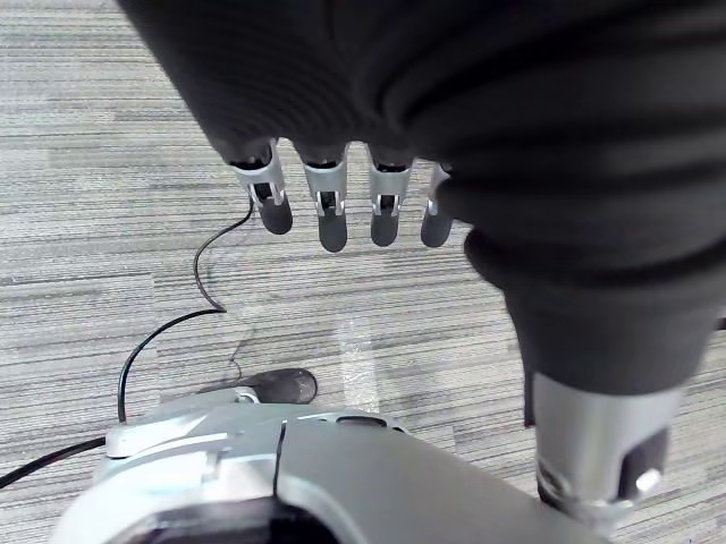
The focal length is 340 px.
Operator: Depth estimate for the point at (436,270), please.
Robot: about 65.0 cm
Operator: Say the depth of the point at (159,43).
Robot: about 6.6 cm
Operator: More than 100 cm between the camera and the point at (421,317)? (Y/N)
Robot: N
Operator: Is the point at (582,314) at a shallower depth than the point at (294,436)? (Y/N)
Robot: Y
